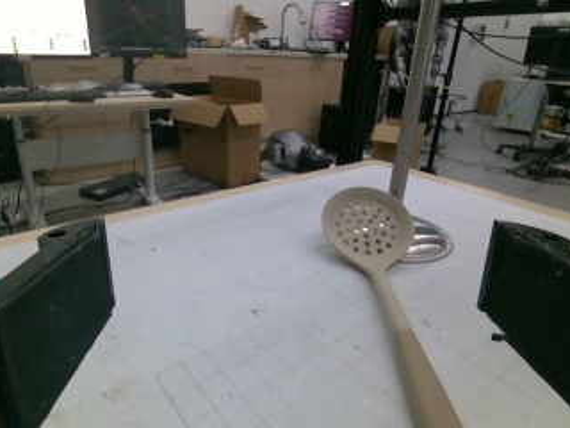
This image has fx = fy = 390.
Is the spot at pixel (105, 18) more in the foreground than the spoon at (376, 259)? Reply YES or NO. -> NO
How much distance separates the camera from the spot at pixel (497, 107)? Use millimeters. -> 4203 mm from the camera.
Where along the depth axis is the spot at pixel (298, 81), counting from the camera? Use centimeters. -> Maybe 319.2 cm.
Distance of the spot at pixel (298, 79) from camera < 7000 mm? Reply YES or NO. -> YES
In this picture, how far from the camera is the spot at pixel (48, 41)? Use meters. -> Roughly 1.520 m from the viewpoint.
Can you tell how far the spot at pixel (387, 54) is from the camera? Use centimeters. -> Estimated at 344.6 cm.
